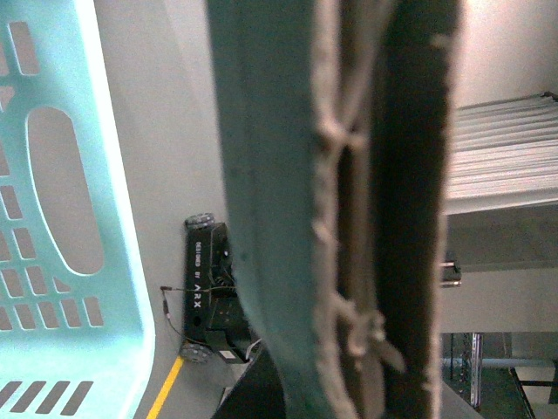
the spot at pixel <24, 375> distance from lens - 8.9 inches
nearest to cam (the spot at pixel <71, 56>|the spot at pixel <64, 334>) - The spot at pixel <71, 56>
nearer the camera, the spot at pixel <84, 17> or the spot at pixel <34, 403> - The spot at pixel <84, 17>
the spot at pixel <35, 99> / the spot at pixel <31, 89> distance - 0.2 inches
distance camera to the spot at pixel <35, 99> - 7.4 inches
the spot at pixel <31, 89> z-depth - 7.3 inches
